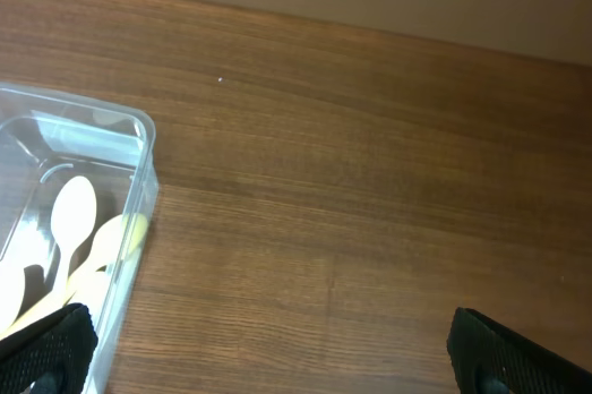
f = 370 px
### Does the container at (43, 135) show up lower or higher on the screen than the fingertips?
higher

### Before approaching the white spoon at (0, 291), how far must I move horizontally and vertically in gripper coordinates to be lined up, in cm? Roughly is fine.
left: 21 cm, then down: 12 cm

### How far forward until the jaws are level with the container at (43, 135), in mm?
about 230 mm

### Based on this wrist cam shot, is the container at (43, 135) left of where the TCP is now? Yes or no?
yes

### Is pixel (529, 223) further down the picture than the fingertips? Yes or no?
no

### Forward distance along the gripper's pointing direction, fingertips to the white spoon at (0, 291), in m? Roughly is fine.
about 0.15 m

